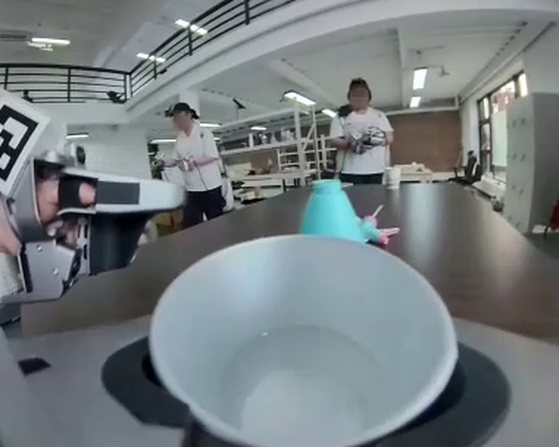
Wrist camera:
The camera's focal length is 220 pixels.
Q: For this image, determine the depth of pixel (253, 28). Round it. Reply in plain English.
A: Seen from the camera, pixel (253, 28) lies at a depth of 226 cm.
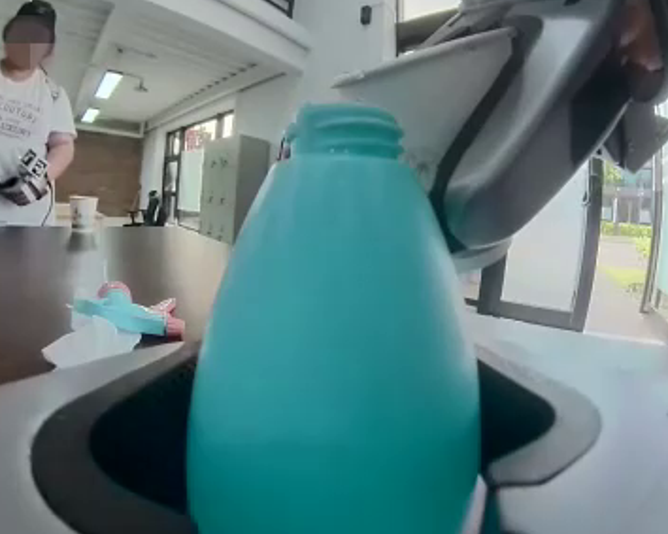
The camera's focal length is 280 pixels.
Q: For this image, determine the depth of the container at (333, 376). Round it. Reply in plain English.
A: Seen from the camera, the container at (333, 376) lies at a depth of 6 cm.
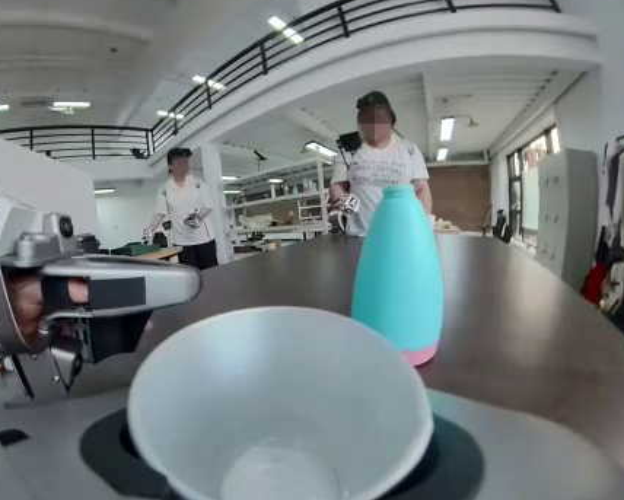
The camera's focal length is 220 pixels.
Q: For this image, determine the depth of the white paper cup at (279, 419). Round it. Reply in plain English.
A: Seen from the camera, the white paper cup at (279, 419) lies at a depth of 10 cm.
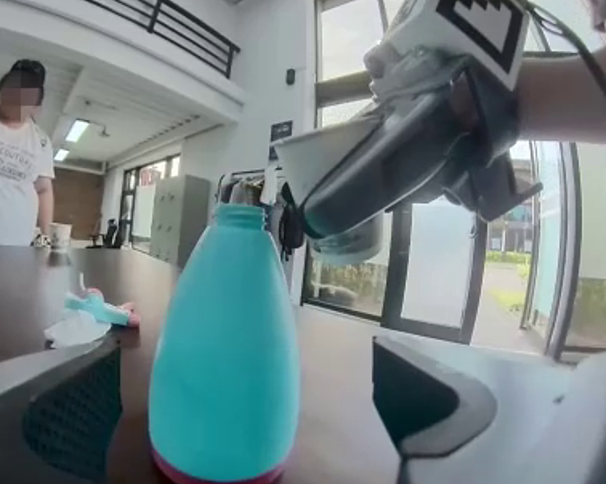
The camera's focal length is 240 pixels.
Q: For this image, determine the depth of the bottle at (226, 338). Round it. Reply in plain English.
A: Seen from the camera, the bottle at (226, 338) lies at a depth of 9 cm.
